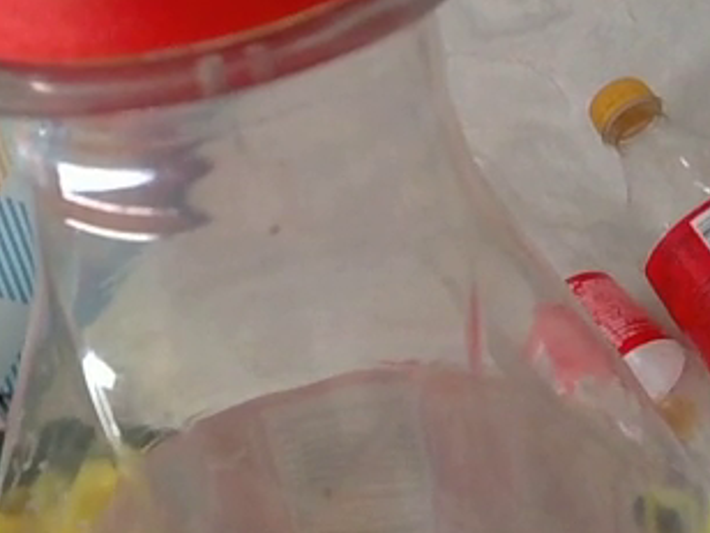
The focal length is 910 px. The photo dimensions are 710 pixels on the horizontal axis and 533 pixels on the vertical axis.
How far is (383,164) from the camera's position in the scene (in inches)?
3.02

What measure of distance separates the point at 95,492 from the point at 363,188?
0.034 metres

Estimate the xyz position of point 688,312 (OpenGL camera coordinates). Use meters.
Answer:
(0.129, -0.017, -0.358)

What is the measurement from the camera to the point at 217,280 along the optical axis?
0.076 metres

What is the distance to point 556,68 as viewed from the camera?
49.9cm

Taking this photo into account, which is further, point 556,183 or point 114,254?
point 556,183

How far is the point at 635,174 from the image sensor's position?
0.453 meters

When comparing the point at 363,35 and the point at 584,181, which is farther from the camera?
the point at 584,181

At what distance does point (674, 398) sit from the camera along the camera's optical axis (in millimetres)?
393

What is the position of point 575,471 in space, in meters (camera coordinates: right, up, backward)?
(0.018, -0.017, -0.077)

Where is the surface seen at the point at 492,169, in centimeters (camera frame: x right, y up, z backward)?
(7.7, 5.5, -51.1)

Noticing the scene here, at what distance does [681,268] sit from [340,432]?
1.019 feet

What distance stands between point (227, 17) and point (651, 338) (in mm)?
343

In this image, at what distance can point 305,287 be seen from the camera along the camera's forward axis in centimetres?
7.6

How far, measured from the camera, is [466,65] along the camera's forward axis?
0.542 m

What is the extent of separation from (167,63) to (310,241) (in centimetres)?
2.0

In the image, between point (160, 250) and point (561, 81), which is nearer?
point (160, 250)

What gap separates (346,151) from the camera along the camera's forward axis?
0.074m

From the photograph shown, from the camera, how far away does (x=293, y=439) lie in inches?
2.91
